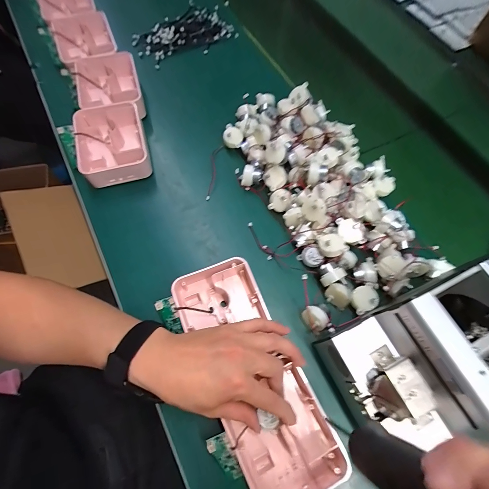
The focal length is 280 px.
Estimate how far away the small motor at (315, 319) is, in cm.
36.8
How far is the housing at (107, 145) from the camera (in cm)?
46.0
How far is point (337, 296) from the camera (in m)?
0.367
